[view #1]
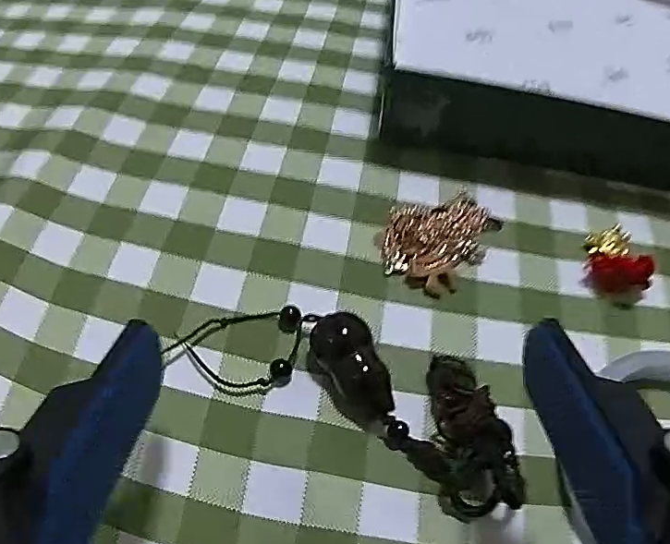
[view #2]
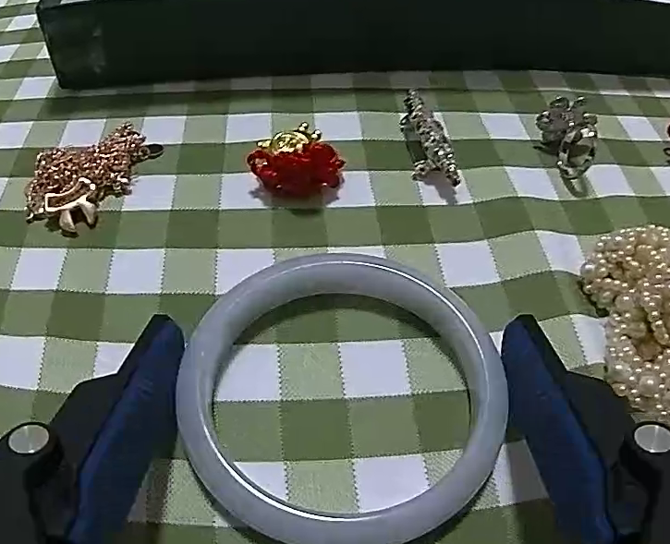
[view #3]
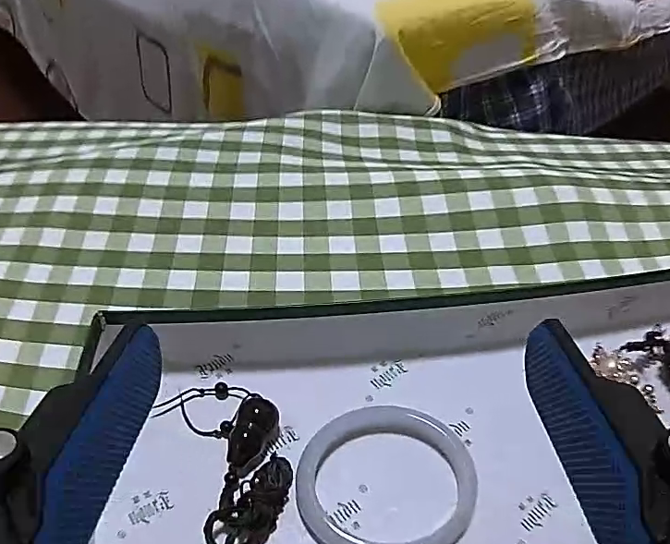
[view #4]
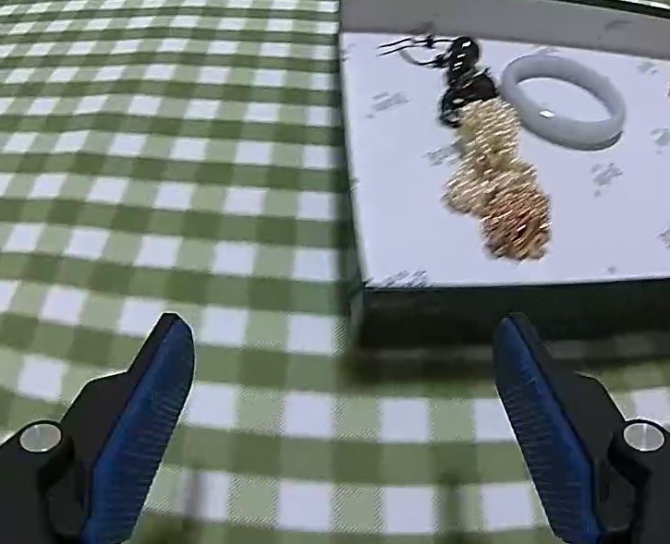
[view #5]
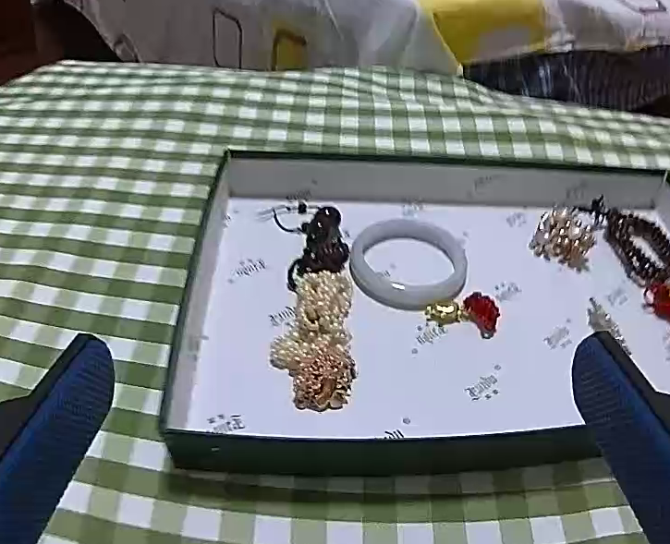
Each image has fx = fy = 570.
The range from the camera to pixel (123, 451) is 24 centimeters.
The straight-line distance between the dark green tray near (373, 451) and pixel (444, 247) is 16 centimeters.
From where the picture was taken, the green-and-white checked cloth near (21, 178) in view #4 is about 22 centimeters away.
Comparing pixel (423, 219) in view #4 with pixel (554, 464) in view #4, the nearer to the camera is pixel (554, 464) in view #4.
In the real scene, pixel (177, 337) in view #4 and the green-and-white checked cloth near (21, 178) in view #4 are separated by 16 centimeters, point to point.
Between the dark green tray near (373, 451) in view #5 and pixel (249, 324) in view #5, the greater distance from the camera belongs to pixel (249, 324) in view #5.
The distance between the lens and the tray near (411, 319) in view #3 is 25 centimeters.
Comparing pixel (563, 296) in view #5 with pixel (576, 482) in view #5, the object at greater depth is pixel (563, 296) in view #5.
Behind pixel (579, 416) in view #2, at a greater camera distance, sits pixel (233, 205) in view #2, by 8 centimeters.
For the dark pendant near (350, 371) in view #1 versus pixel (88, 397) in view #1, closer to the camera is pixel (88, 397) in view #1.
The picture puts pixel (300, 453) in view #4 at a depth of 16 centimeters.
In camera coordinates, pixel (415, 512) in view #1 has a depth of 14 centimeters.
